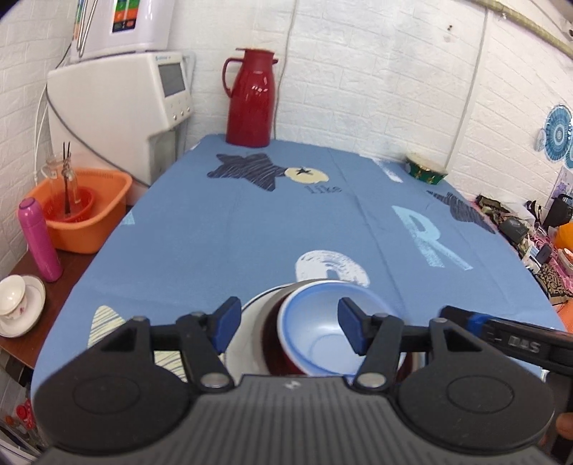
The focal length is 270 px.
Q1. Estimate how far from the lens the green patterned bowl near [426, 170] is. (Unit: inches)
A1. It's about 30 inches away.

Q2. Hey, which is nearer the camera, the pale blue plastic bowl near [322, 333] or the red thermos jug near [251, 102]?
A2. The pale blue plastic bowl is closest.

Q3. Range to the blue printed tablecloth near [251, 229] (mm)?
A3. The camera is 411 millimeters from the blue printed tablecloth near [251, 229].

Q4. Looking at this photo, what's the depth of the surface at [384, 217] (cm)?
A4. It's 52 centimeters away.

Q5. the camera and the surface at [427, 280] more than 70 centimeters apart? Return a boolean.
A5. false

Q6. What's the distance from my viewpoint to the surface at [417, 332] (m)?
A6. Estimated at 0.09 meters.

